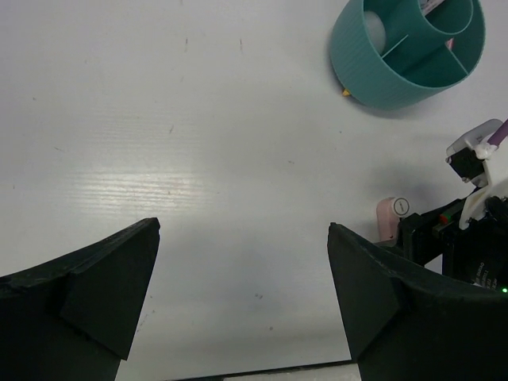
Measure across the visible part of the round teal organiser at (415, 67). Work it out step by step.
Actual size ≈ 15.9 cm
Opposite edges: (330, 54), (481, 54)
Size in pixels = 481 − 330 = 151 px
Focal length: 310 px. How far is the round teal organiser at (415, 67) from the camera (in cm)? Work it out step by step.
Depth = focal length × actual size ÷ size in pixels = 310 × 15.9 ÷ 151 = 32.6 cm
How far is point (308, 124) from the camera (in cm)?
38.2
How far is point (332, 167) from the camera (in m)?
0.39
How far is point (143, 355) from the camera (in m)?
0.33
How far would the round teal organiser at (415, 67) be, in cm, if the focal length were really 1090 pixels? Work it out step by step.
Depth = focal length × actual size ÷ size in pixels = 1090 × 15.9 ÷ 151 = 114.8 cm
